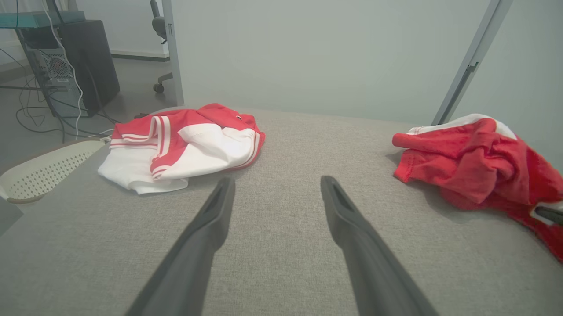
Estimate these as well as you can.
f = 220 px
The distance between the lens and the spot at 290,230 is 22.6 cm.
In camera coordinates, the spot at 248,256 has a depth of 20.2 cm.
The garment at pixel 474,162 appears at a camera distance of 23.6 cm.
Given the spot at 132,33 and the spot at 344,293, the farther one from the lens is the spot at 132,33.
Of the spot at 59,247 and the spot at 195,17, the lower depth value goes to the spot at 59,247.
